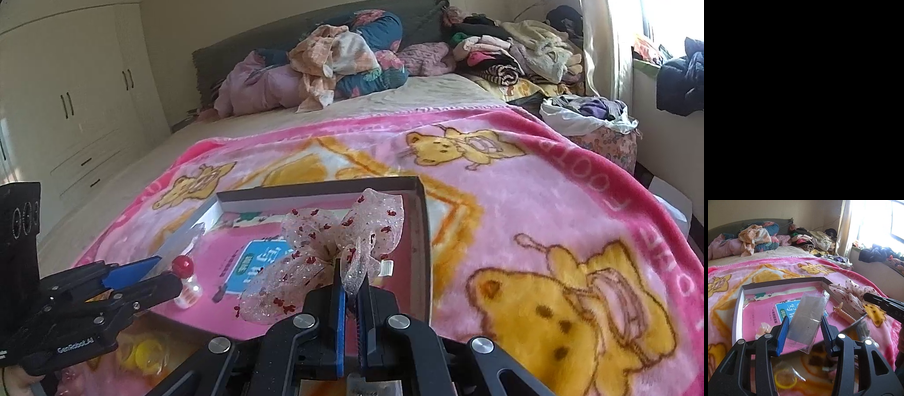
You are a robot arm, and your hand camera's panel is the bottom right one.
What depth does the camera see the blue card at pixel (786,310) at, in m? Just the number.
0.230
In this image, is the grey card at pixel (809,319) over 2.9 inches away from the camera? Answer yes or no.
yes
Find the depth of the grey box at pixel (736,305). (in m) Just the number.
0.171
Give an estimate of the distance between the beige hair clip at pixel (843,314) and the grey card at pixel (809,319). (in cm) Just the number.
14.8
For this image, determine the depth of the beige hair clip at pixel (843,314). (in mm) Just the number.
226
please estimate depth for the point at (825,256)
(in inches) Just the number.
59.1
